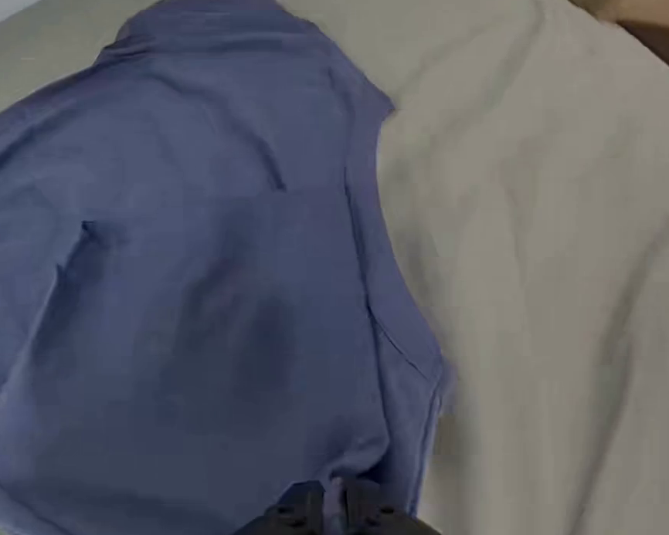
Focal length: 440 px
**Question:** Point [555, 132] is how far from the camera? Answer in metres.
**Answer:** 0.27

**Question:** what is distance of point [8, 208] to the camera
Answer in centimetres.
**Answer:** 26

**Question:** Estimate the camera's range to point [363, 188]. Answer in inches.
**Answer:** 10

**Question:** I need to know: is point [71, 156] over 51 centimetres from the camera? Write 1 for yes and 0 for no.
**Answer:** 0

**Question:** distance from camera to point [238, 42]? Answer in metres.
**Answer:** 0.33

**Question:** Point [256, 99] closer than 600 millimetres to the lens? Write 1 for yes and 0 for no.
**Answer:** 1

